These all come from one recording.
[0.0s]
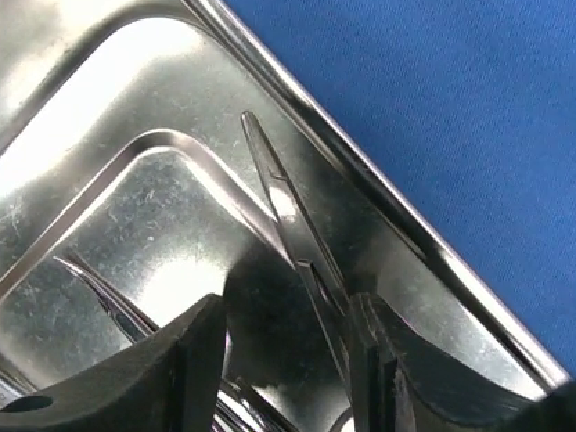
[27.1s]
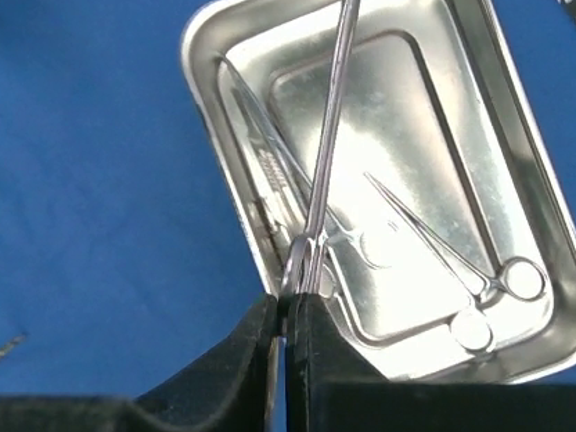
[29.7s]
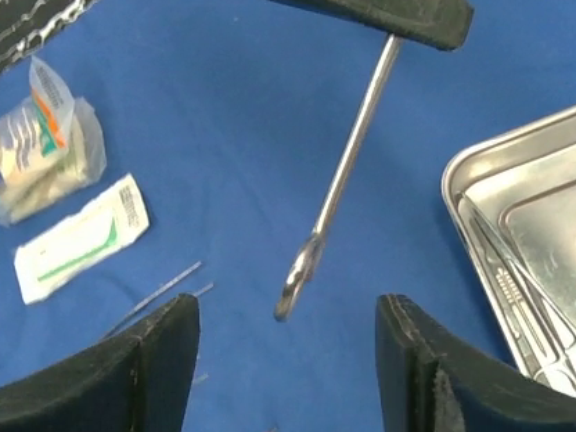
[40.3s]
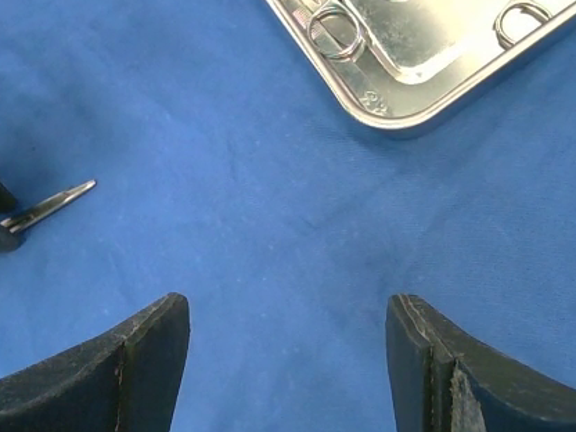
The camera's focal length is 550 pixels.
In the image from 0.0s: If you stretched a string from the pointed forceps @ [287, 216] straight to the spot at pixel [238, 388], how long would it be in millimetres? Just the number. 54
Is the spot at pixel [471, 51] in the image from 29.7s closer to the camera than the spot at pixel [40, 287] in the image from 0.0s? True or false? false
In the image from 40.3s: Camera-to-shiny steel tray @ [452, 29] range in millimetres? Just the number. 283
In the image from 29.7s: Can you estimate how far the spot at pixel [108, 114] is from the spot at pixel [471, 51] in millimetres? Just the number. 319
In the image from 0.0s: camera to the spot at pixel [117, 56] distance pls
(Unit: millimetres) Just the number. 155
